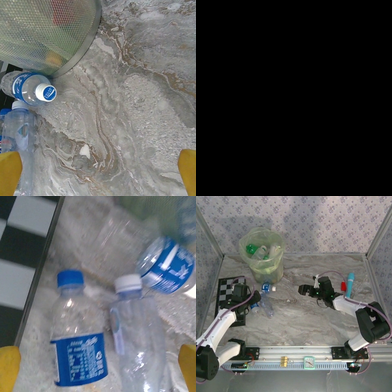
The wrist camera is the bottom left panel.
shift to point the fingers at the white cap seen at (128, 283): right by 0.035 m, up by 0.003 m
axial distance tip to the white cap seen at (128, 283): 0.103 m
